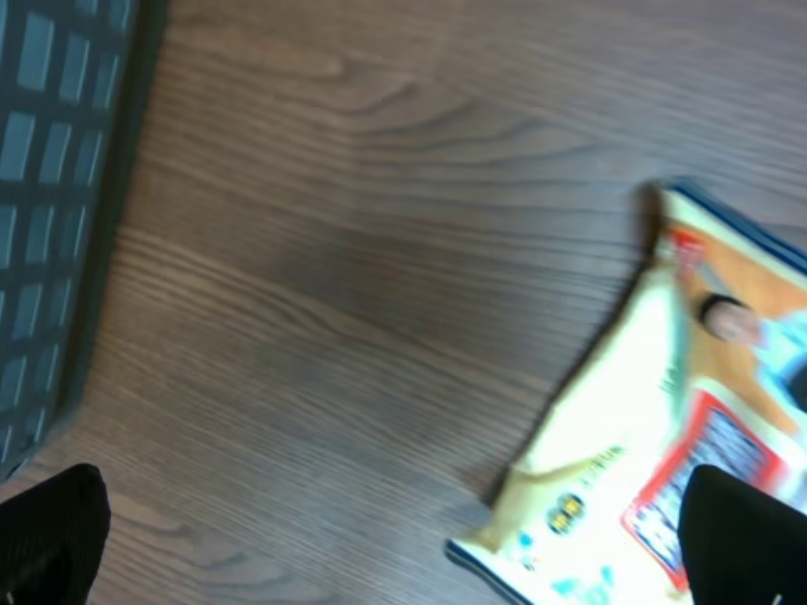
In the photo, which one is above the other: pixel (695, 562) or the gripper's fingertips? the gripper's fingertips
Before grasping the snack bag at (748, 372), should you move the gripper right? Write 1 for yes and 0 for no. 1
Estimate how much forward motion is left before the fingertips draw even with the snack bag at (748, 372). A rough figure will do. 0.10 m
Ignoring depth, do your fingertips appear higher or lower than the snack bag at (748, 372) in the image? lower
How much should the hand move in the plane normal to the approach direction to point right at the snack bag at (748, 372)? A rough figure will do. right 0.14 m and down 0.04 m
